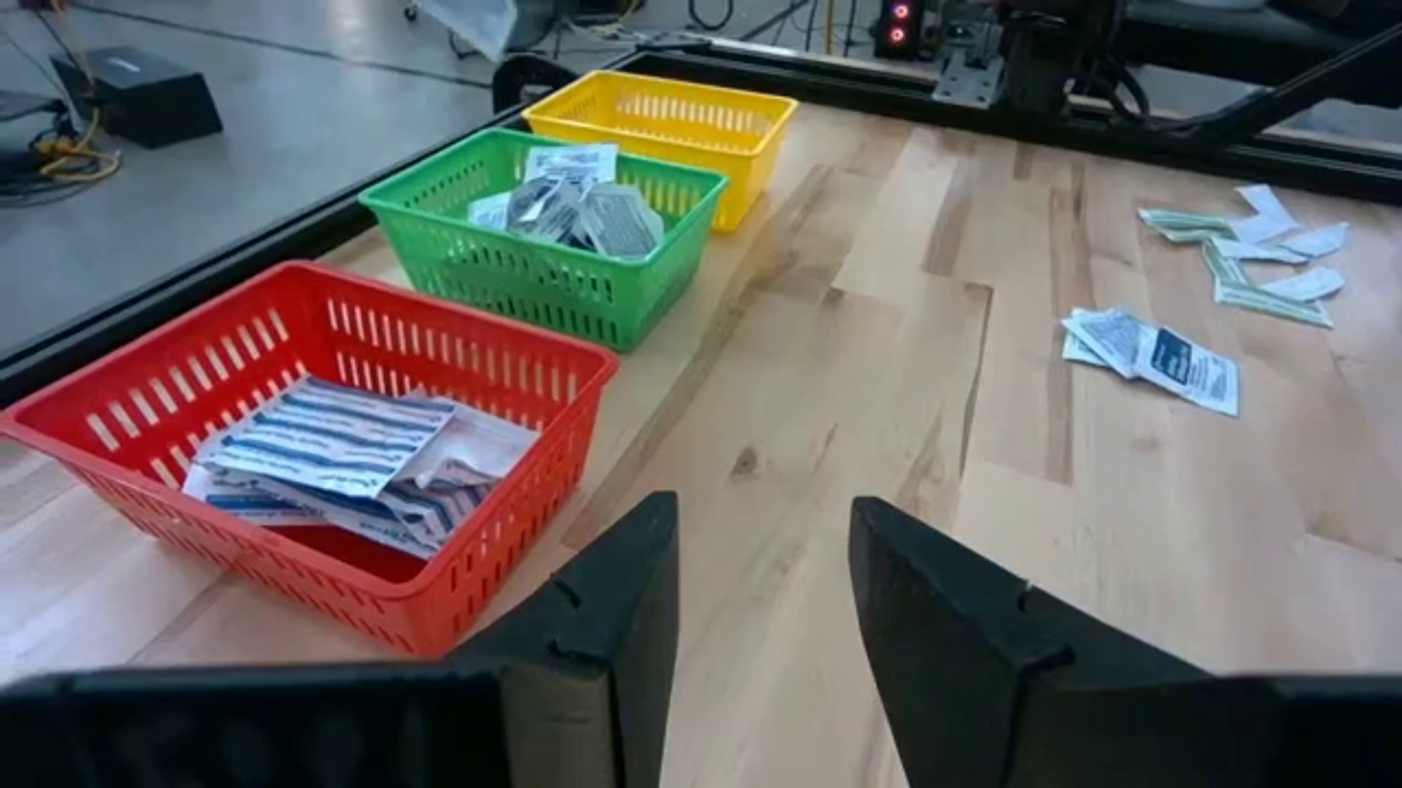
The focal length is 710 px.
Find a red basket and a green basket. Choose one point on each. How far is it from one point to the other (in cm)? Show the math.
Red basket: pixel (123, 416), depth: about 23.5 cm
Green basket: pixel (596, 296), depth: about 32.0 cm
Offset in the image plane: about 15.5 cm
Depth offset = 32.0 - 23.5 = 8.5 cm
Total distance = sqrt(offset in the image plane^2 + depth offset^2) = sqrt(15.5^2 + 8.5^2) = 17.7 cm
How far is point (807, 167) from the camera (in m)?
0.544
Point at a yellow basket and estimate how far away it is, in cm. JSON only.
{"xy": [708, 128], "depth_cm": 50.8}
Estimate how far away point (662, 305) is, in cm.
36.1
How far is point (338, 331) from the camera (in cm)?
29.0
